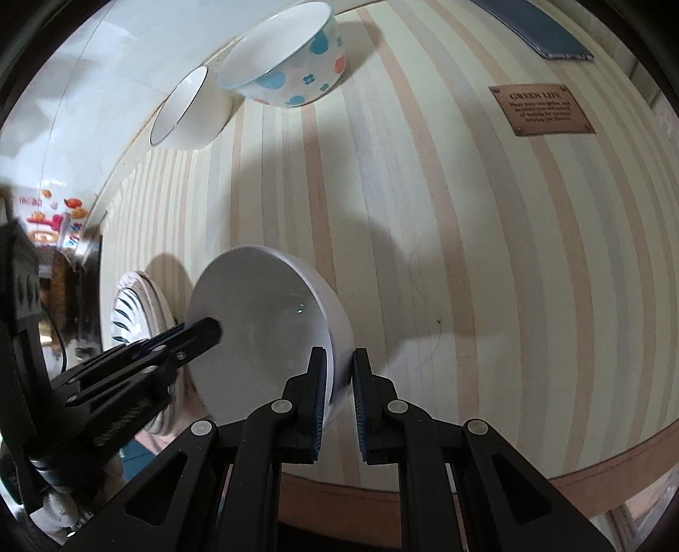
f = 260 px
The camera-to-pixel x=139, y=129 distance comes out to 298 millimetres.
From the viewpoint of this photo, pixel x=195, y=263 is 240 millimetres away.
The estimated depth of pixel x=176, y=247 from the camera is 259 millimetres.
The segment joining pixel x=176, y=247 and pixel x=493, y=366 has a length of 319 millimetres.
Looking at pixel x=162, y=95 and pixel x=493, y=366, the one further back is pixel x=162, y=95.
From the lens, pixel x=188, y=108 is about 181 millimetres away.
